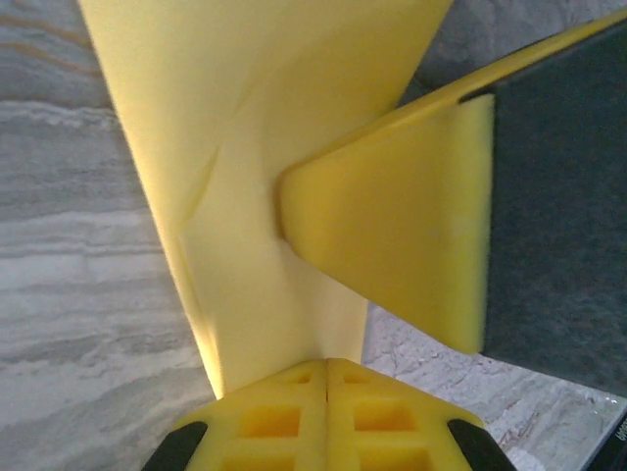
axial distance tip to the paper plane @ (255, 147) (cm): 0.5
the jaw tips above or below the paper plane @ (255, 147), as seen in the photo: below
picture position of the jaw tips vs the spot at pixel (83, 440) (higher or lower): higher
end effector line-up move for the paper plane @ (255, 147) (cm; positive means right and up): [-1.4, 5.5]
